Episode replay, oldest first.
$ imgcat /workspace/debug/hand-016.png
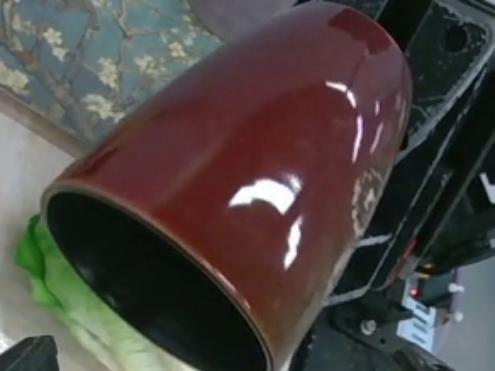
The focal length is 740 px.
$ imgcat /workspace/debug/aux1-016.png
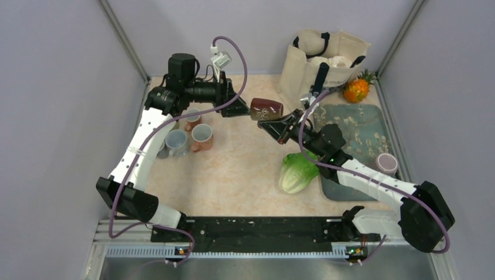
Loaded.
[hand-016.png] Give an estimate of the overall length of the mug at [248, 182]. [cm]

9.5 cm

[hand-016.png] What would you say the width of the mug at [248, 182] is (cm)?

5.8 cm

